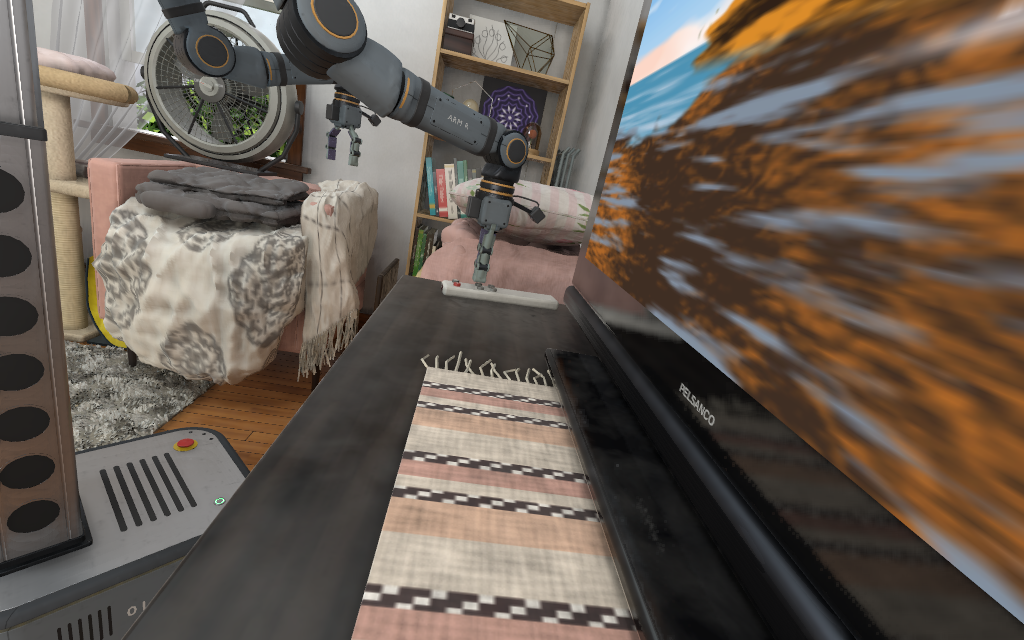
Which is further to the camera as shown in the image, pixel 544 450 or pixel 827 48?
pixel 544 450

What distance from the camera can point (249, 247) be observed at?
4.833 ft

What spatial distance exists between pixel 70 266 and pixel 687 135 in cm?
237.1

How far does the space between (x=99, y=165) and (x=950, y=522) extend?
81.65 inches

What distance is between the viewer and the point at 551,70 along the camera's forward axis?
2.169 m

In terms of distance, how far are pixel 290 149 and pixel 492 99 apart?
1.025 meters

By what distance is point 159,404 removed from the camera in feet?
5.079

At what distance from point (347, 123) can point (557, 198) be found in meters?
0.576

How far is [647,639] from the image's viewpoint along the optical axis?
0.769 feet

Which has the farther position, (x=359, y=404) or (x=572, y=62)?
(x=572, y=62)

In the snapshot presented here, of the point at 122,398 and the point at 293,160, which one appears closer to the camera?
the point at 122,398

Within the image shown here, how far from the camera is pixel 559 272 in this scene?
119.8cm

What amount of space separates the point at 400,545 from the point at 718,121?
0.439m

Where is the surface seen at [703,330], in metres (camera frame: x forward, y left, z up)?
(0.378, -0.163, -0.009)

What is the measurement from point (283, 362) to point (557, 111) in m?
1.747

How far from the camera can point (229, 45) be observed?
915mm

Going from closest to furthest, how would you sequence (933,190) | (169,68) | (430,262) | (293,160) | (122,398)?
(933,190) < (430,262) < (122,398) < (169,68) < (293,160)

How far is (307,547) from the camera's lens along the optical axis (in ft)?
0.859

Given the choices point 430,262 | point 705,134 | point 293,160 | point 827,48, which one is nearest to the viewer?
point 827,48

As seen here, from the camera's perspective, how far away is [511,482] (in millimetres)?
351

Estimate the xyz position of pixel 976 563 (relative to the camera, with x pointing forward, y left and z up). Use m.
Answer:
(0.167, -0.174, -0.091)

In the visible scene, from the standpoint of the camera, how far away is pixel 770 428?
11.16 inches

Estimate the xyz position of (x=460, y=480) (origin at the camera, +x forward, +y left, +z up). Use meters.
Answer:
(0.340, 0.039, -0.123)
